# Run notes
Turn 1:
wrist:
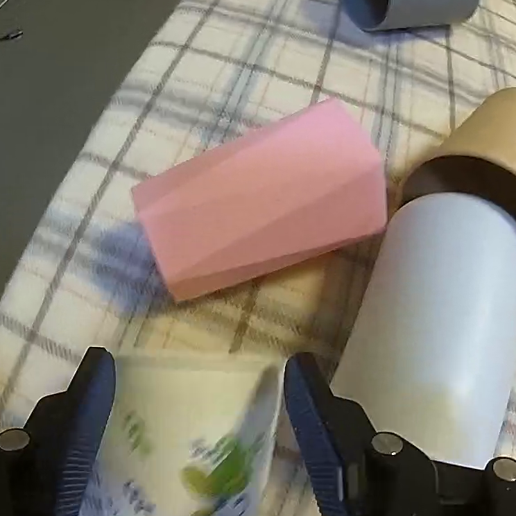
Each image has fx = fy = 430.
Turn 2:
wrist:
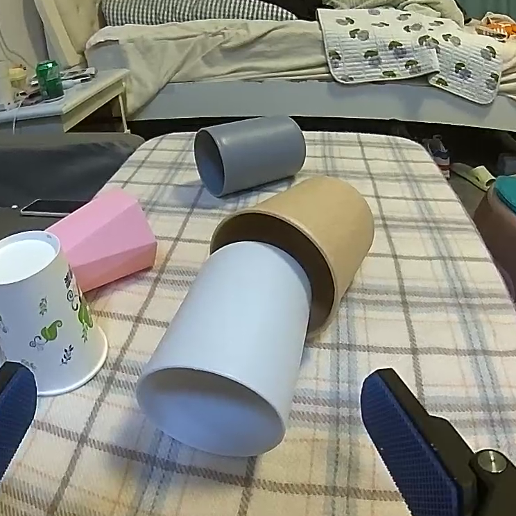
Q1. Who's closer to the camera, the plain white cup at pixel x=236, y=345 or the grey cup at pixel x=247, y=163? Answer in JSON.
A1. {"value": "plain white cup"}

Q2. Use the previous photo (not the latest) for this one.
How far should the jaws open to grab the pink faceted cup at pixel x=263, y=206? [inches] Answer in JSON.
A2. {"value_in": 2.2}

